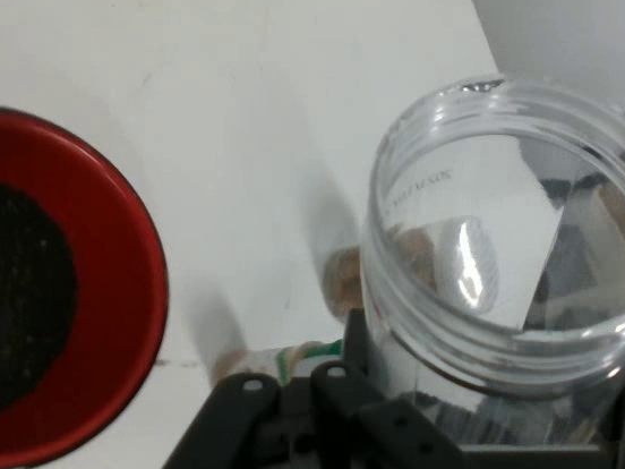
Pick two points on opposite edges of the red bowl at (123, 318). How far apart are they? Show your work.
Actual span ~ 13.9 cm
Edge pixels: (84, 142), (84, 442)
Span in the image = 442 - 142 = 300 px
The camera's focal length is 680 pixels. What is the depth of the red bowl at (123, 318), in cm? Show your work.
Depth = focal length * actual span / span in the image = 680 * 13.9 / 300 = 31.5 cm
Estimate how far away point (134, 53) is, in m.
0.433
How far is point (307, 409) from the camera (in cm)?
14.1
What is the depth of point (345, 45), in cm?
59.9
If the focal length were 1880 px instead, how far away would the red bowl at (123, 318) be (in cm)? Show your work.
Depth = focal length * actual span / span in the image = 1880 * 13.9 / 300 = 87.1 cm
